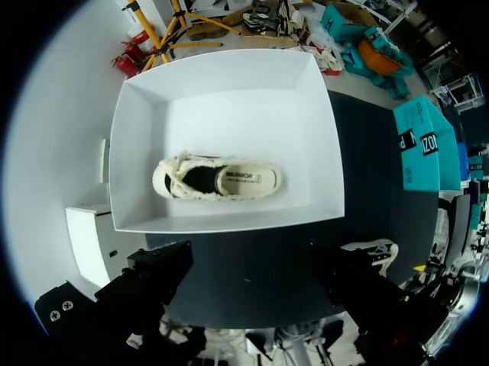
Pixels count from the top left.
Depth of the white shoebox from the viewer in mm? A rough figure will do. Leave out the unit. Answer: 339
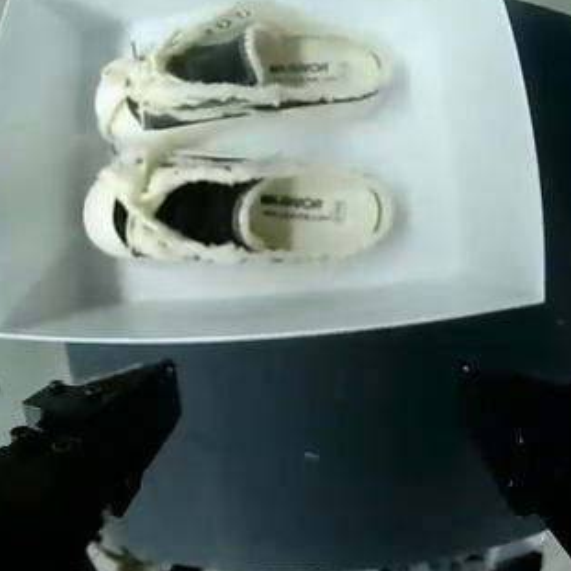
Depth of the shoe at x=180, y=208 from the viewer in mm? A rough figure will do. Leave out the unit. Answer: 278
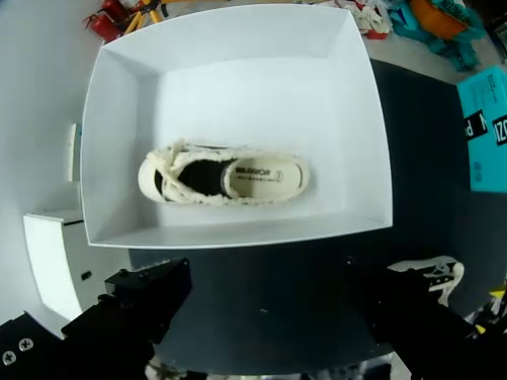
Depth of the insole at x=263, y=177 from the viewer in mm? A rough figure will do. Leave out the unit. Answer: 317
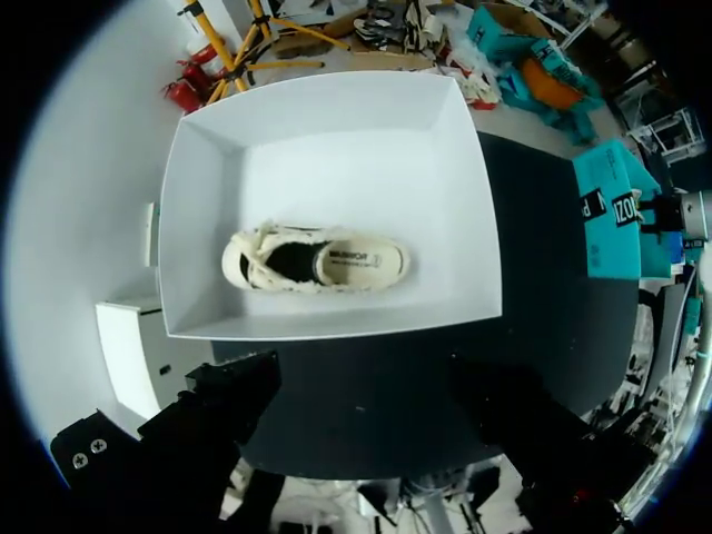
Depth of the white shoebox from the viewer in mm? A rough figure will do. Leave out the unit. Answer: 338
